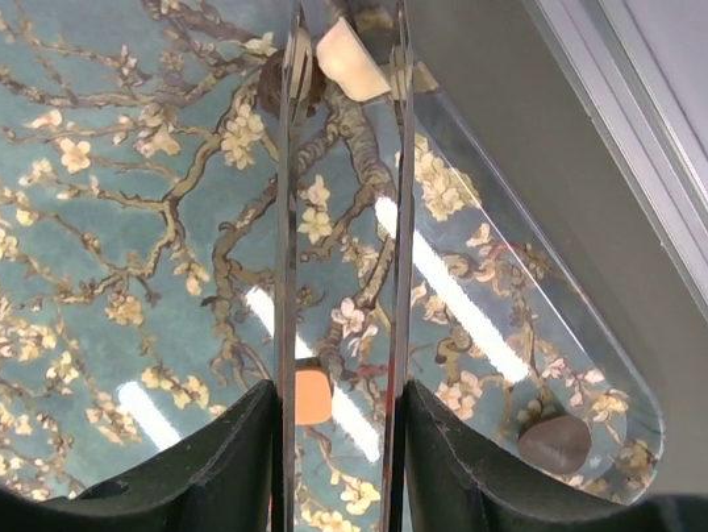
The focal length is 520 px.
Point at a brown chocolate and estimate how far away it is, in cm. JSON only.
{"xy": [553, 444], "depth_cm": 23.9}
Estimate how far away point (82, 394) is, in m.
0.261
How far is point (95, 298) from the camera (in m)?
0.249
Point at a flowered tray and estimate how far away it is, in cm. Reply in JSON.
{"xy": [90, 265], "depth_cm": 24.5}
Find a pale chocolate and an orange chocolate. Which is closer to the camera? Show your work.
Pale chocolate: pixel (353, 66), depth ~ 21.2 cm
Orange chocolate: pixel (313, 395), depth ~ 24.6 cm
Comparison: 21.2 < 24.6
Closer: pale chocolate
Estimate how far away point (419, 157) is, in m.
0.231
